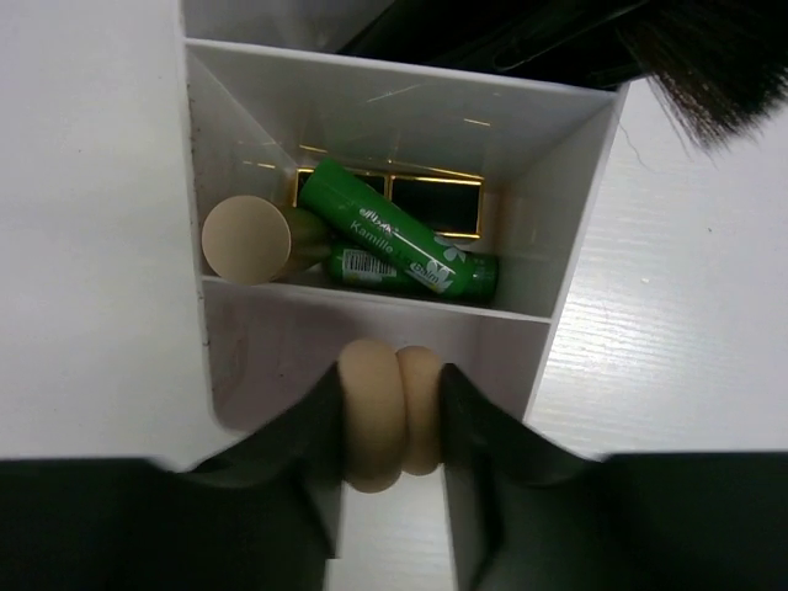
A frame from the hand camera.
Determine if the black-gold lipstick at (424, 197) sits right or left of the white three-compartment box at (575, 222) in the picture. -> left
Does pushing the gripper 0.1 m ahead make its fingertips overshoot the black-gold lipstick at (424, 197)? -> yes
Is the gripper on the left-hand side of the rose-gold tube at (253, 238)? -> no
